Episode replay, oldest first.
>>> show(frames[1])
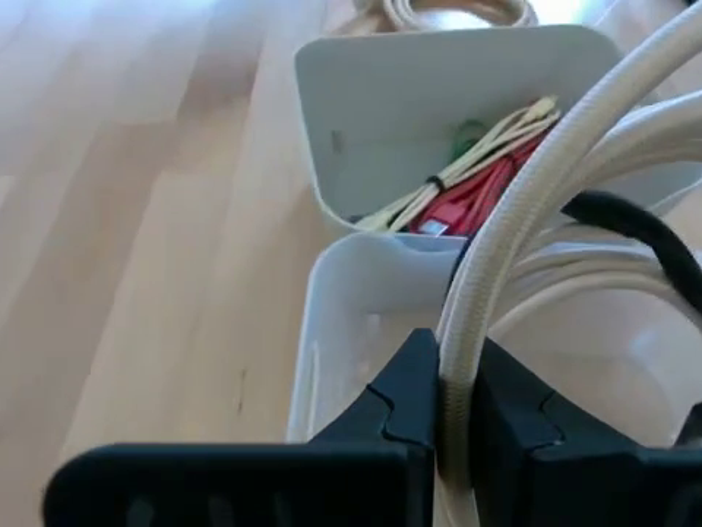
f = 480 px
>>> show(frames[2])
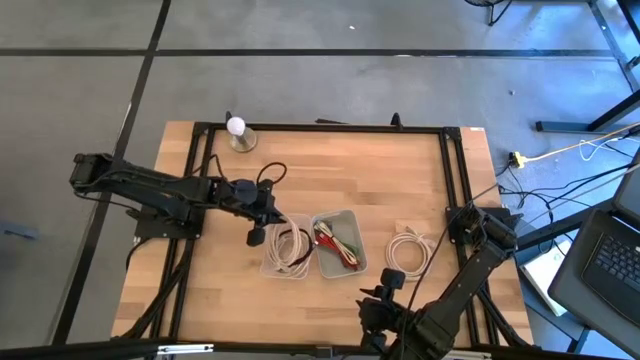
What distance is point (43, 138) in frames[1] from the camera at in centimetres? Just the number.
33.9
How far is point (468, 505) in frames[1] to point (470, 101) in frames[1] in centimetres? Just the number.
27.9
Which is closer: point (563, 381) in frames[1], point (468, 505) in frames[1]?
point (468, 505) in frames[1]
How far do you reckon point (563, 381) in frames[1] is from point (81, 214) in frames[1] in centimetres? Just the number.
29.7
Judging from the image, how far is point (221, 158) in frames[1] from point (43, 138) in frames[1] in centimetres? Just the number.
12.0
